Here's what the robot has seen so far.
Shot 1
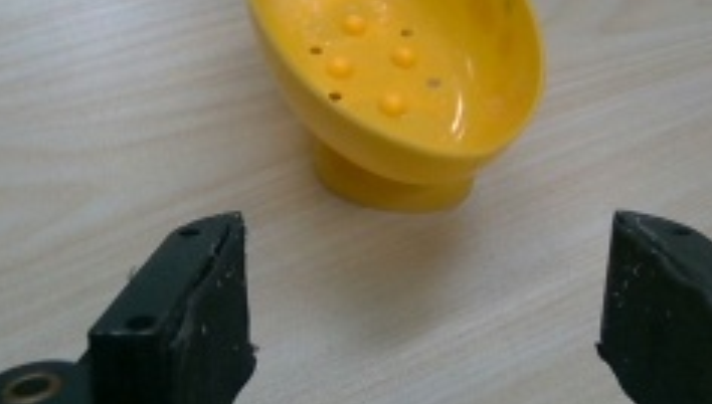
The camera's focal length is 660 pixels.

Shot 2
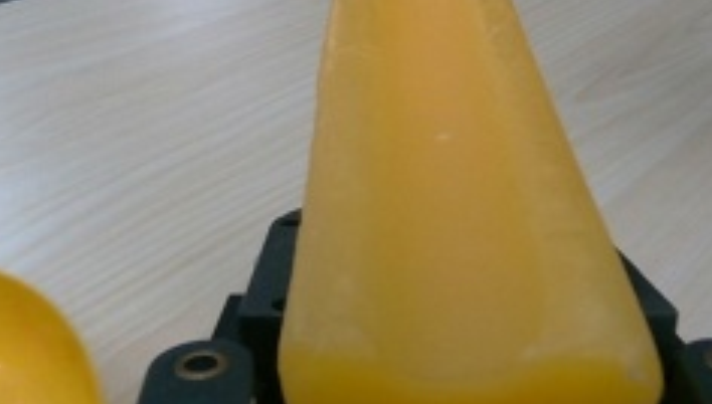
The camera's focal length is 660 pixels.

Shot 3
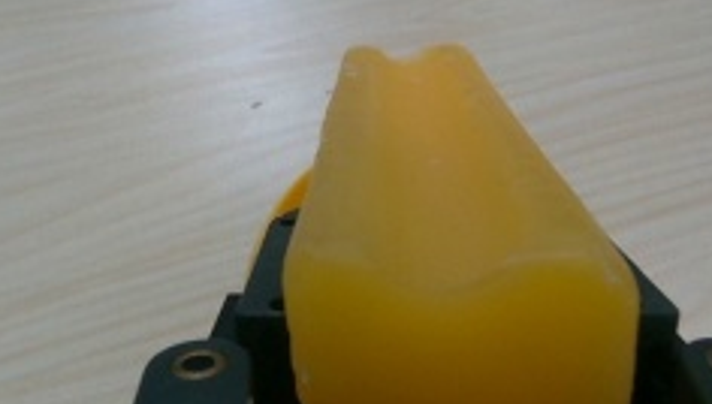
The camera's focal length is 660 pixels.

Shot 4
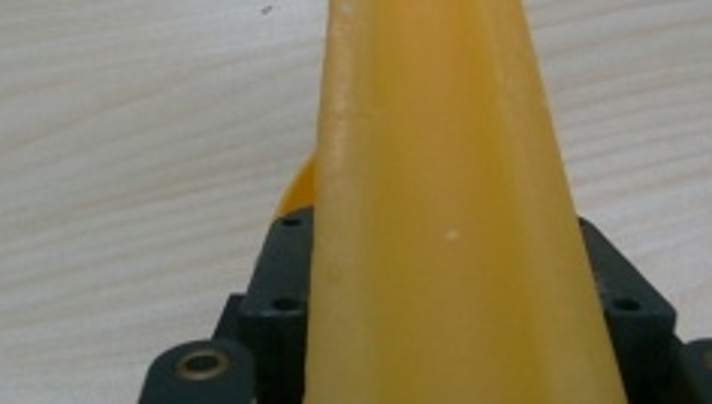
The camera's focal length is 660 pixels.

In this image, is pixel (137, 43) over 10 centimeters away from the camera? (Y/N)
Y
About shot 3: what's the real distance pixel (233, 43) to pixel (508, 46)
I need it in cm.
roughly 12.3 centimeters
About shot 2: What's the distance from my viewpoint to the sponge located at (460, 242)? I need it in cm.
It's 7.4 centimeters away.
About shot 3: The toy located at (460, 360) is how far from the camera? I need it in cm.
Close to 6.4 centimeters.
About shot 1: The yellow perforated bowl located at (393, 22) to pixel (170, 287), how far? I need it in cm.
Approximately 16.1 centimeters.
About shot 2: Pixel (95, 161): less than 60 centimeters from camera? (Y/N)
Y
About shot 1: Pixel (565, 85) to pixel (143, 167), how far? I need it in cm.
Estimated: 15.5 centimeters.
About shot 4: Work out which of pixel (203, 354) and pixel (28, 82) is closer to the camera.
Should be pixel (203, 354).
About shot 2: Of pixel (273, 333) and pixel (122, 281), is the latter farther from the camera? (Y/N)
Y
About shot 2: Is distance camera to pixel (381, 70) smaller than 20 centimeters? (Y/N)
Y
